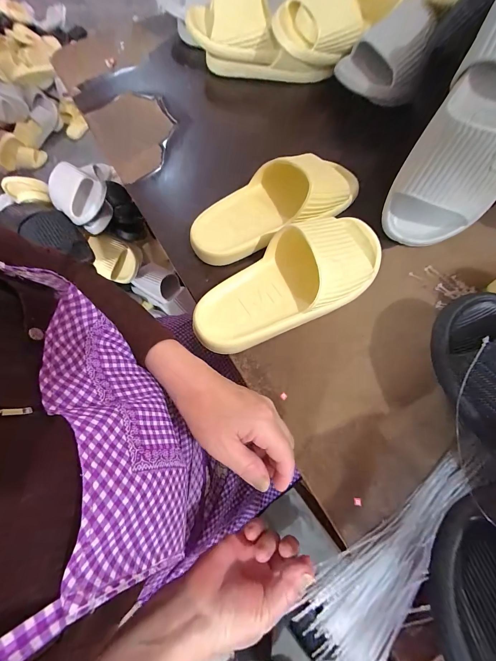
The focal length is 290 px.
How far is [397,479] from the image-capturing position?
283 millimetres

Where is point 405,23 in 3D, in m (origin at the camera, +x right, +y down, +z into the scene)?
(0.221, -0.431, 0.402)

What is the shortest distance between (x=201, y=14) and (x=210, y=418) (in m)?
0.614

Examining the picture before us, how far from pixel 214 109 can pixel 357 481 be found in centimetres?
59.2

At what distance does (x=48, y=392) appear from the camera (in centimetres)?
18.1

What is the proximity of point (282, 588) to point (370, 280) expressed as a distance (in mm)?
319

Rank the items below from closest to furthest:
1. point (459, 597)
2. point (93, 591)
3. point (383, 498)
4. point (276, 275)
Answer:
point (93, 591), point (459, 597), point (383, 498), point (276, 275)

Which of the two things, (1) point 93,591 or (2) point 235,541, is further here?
(2) point 235,541

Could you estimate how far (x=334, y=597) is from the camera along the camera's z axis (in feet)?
0.821

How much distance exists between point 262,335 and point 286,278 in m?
0.077

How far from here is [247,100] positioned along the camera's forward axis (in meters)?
0.516

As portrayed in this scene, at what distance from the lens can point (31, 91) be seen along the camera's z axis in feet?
4.916

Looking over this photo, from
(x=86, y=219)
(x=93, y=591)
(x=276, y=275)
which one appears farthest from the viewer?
(x=86, y=219)

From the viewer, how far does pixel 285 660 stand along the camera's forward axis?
834mm

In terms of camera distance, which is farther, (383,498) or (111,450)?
(383,498)

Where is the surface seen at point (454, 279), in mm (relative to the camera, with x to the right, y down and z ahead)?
(263, -64, 363)

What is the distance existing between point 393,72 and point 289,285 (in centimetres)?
37.4

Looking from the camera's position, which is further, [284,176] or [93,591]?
[284,176]

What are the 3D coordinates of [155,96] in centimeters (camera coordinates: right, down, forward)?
(-15.8, -40.1, 49.1)

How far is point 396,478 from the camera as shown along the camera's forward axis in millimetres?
283

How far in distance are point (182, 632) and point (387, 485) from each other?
0.214 metres

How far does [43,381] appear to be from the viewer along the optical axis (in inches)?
7.14

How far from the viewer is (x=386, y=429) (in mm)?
300
